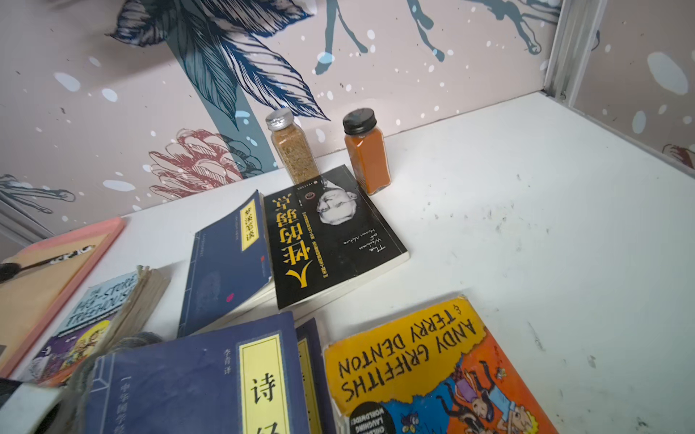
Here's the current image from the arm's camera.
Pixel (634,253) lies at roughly 9 in from the camera.
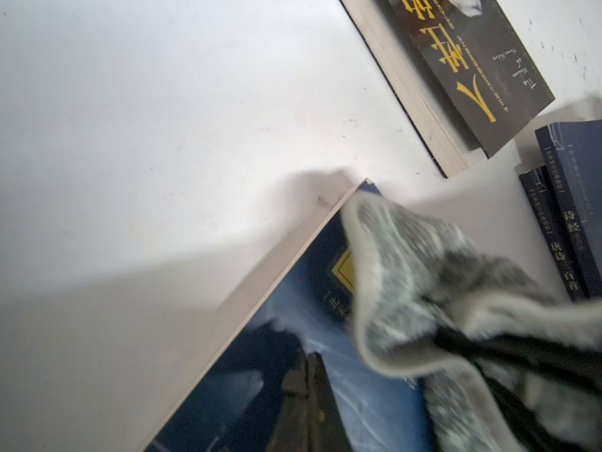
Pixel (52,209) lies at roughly 4 in from the camera.
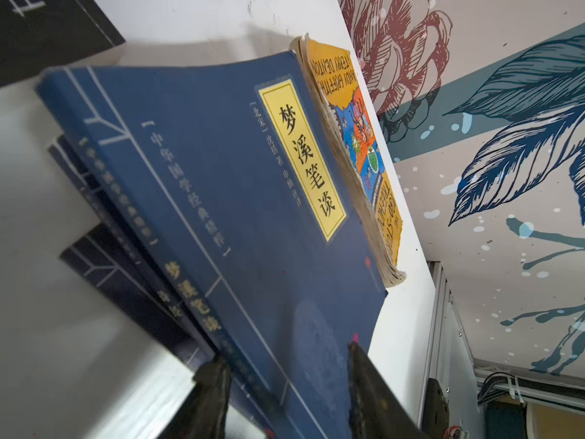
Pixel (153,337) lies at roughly 4 in from the camera.
